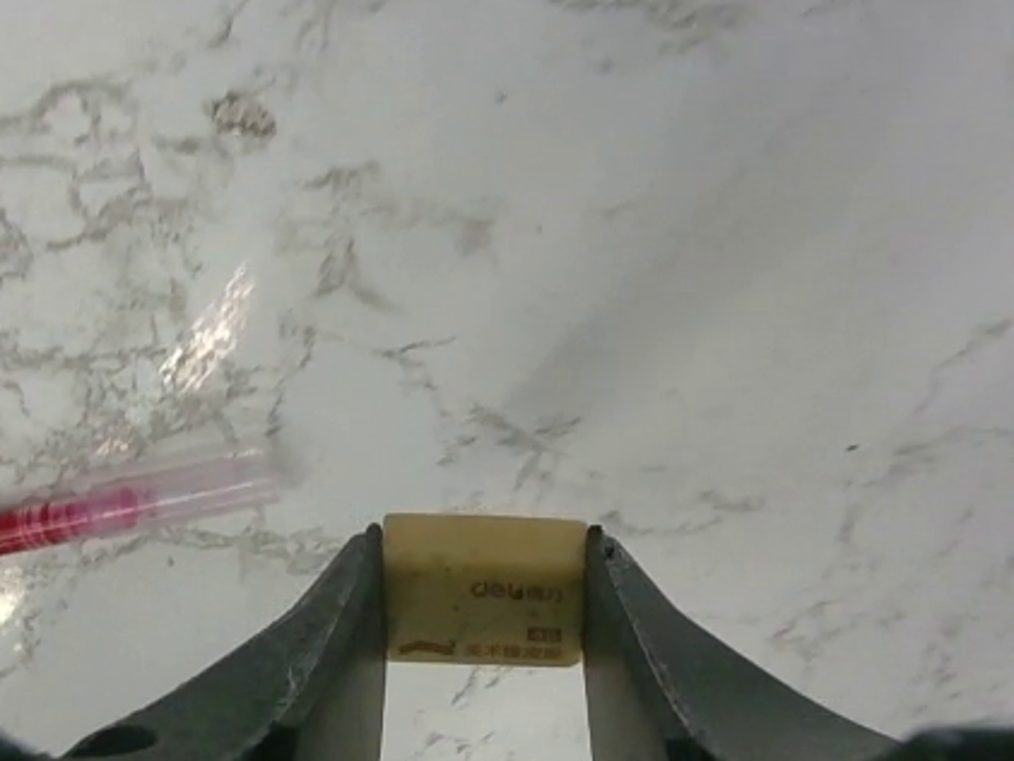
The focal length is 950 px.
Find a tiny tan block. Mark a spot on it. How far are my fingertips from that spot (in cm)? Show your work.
Where the fingertips would meet: pixel (486, 560), depth ≈ 14.9 cm
Tiny tan block: pixel (485, 588), depth ≈ 14.0 cm
Ahead = object depth − fingertip depth = 14.0 − 14.9 = -0.9 cm
Right of the fingertips ≈ 0.0 cm
Down from the fingertips ≈ 0.3 cm
Distance = √(ahead² + right² + down²) = √((-0.9)² + 0.0² + 0.3²) = 0.9 cm
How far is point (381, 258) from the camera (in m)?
0.192
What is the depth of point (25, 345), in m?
0.190
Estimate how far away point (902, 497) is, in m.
0.235
